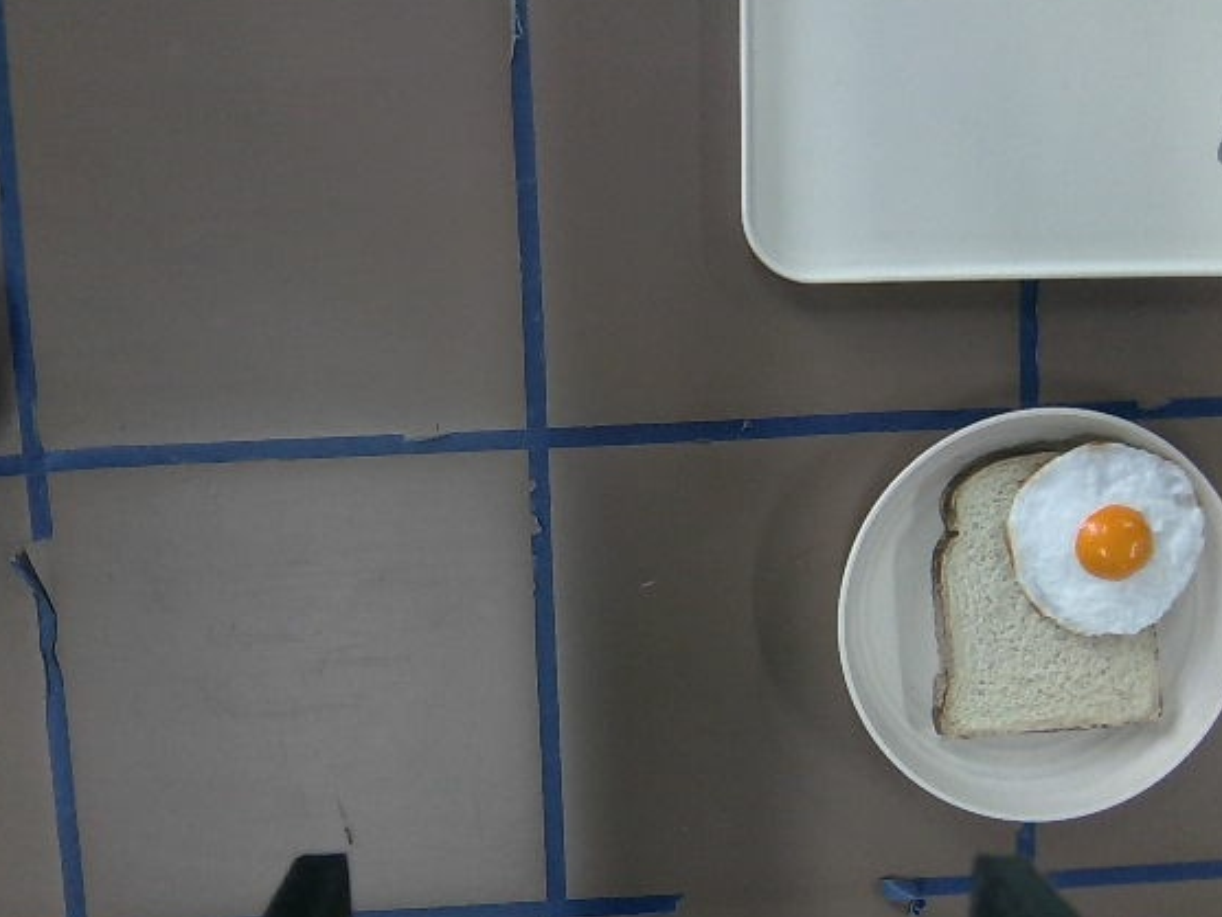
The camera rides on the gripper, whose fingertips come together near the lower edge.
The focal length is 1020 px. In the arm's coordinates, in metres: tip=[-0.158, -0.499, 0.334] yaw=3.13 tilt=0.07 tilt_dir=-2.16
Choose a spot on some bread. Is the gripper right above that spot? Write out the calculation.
Bread: pixel (1019, 674)
Spot straight below the gripper: (579, 594)
Offset right in the image: about 0.209 m
Offset up in the image: about -0.042 m
Image right, in the arm's axes = (cos(yaw), sin(yaw)) = (cos(3.13), sin(3.13)) = (-1.000, 0.012)
Image up, in the arm's axes = (-sin(yaw), cos(yaw)) = (-0.012, -1.000)
Move = offset right * image right + offset up * image up = 0.209 * (-1.000, 0.012) + (-0.042) * (-0.012, -1.000) = (-0.208, 0.045) m
Target = tip + move = (-0.158, -0.499) + (-0.208, 0.045) = (-0.366, -0.454) m
Distance to move = sqrt((-0.208)^2 + 0.045^2) = 0.213 m
Lined up (within 0.02 m)? 0.213 >= 0.02, so no
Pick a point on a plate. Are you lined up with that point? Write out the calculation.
Plate: pixel (1067, 773)
Spot straight below the gripper: (579, 594)
Offset right in the image: about 0.238 m
Offset up in the image: about -0.094 m
Image right, in the arm's axes = (cos(yaw), sin(yaw)) = (cos(3.13), sin(3.13)) = (-1.000, 0.012)
Image up, in the arm's axes = (-sin(yaw), cos(yaw)) = (-0.012, -1.000)
Move = offset right * image right + offset up * image up = 0.238 * (-1.000, 0.012) + (-0.094) * (-0.012, -1.000) = (-0.237, 0.097) m
Target = tip + move = (-0.158, -0.499) + (-0.237, 0.097) = (-0.395, -0.402) m
Distance to move = sqrt((-0.237)^2 + 0.097^2) = 0.256 m
Lined up (within 0.02 m)? 0.256 >= 0.02, so no
